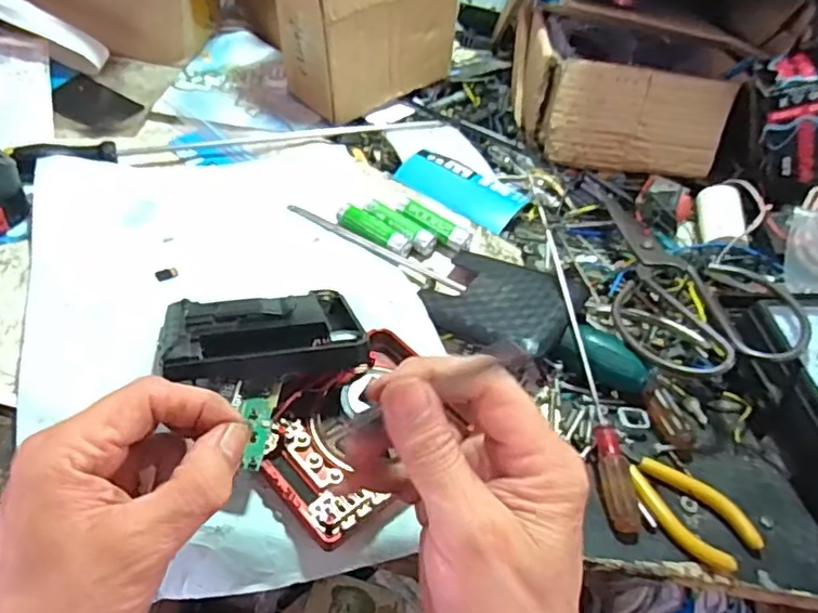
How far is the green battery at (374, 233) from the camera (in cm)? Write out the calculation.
Edges: (339, 212), (411, 248)
True span across the line of sight ≈ 6.3 cm
Span in the image = √((411 − 339)² + (248 − 212)²) = 80 px
Focal length ≈ 640 px
Depth = focal length × true span ÷ span in the image = 640 × 6.3 ÷ 80 = 50.4 cm
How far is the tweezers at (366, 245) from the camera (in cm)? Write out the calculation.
Edges: (287, 207), (461, 292)
True span across the line of sight ≈ 14.9 cm
Span in the image = √((461 − 287)² + (292 − 207)²) = 194 px
Depth = focal length × true span ÷ span in the image = 640 × 14.9 ÷ 194 = 49.2 cm
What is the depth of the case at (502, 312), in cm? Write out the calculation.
Edges: (422, 291), (566, 329)
True span across the line of sight ≈ 10.2 cm
Span in the image = √((566 − 422)² + (329 − 291)²) = 149 px
Depth = focal length × true span ÷ span in the image = 640 × 10.2 ÷ 149 = 43.8 cm
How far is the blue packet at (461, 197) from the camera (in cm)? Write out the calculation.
Edges: (405, 159), (515, 217)
True span across the line of sight ≈ 10.5 cm
Span in the image = √((515 − 405)² + (217 − 159)²) = 124 px
Depth = focal length × true span ÷ span in the image = 640 × 10.5 ÷ 124 = 54.2 cm
